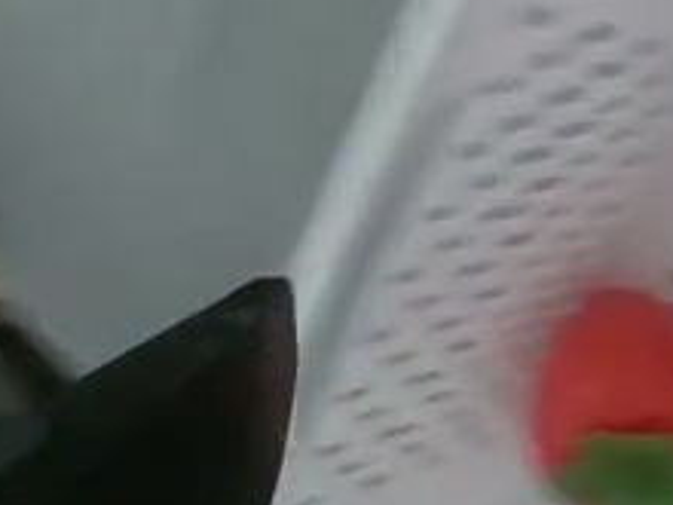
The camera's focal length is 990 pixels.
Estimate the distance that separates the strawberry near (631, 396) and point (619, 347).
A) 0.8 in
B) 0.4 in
B)
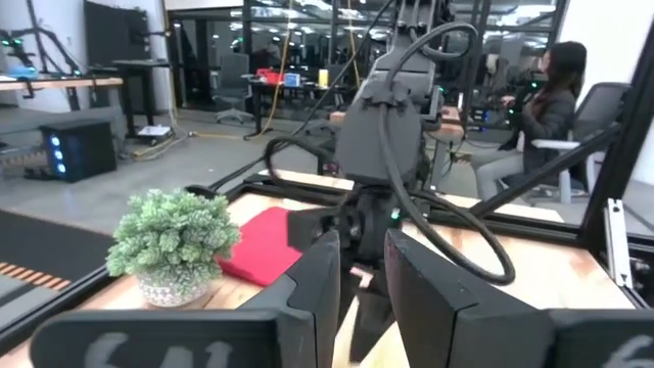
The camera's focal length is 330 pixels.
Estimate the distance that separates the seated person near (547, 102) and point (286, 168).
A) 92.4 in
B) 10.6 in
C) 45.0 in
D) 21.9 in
A)
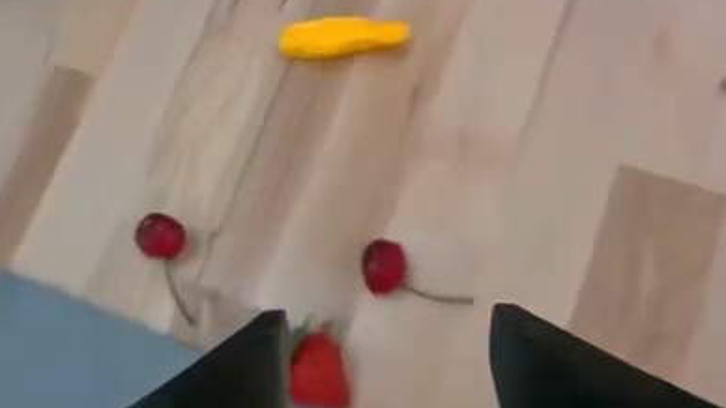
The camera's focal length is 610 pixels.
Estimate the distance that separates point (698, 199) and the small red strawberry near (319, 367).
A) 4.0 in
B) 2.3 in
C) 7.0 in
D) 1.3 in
C)
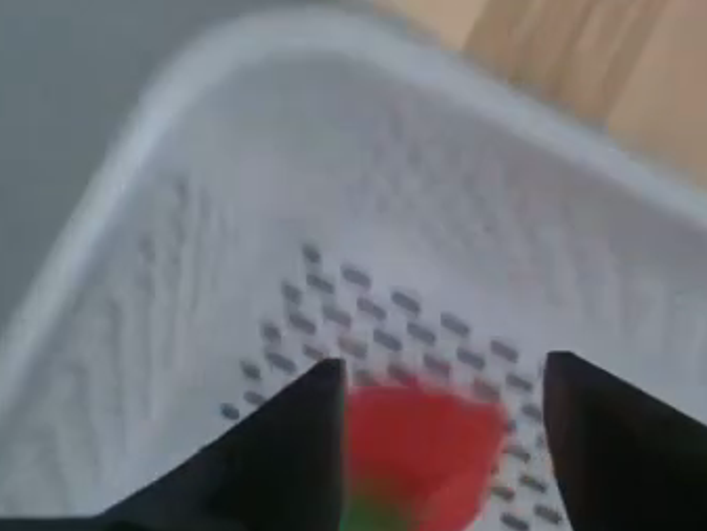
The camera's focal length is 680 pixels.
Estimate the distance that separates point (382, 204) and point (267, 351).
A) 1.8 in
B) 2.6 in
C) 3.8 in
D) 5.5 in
A)
